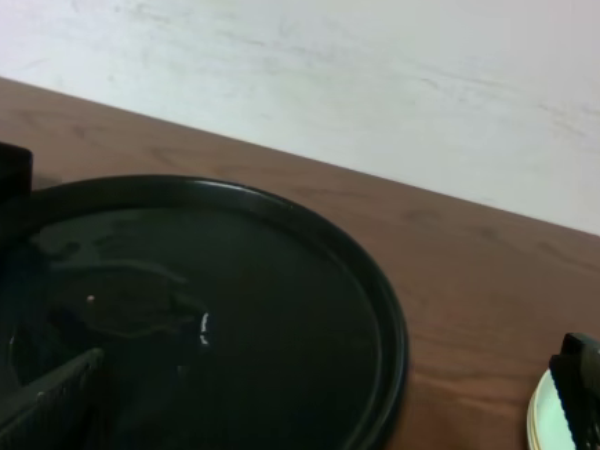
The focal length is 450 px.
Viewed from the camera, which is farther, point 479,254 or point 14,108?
point 14,108

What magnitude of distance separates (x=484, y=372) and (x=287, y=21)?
18.16 inches

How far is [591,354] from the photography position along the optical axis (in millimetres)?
81

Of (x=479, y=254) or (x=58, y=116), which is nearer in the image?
(x=479, y=254)

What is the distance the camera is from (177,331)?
32.2 cm

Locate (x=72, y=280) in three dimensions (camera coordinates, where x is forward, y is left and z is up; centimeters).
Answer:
(35.0, 17.3, -4.2)

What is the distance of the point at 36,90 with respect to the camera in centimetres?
68.8

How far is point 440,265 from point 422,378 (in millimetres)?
158

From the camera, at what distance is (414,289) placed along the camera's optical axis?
41.0 centimetres

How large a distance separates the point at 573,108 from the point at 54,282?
1.867ft

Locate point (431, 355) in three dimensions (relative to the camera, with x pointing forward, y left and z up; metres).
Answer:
(0.342, -0.101, -0.100)

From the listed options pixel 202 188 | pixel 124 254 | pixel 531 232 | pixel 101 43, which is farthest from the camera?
pixel 101 43

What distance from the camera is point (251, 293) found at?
369 millimetres

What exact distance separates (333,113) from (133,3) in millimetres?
310

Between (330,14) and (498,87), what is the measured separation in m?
0.225

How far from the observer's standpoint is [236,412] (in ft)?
0.903

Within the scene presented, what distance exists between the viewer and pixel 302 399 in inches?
11.38

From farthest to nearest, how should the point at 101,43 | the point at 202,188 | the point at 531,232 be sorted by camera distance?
the point at 101,43 → the point at 531,232 → the point at 202,188

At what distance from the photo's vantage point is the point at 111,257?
381mm

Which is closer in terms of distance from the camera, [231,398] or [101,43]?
[231,398]

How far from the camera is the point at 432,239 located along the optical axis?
19.39 inches

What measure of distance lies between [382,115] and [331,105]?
0.227 feet

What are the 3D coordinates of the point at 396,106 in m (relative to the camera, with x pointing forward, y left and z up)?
(0.571, -0.126, 0.153)
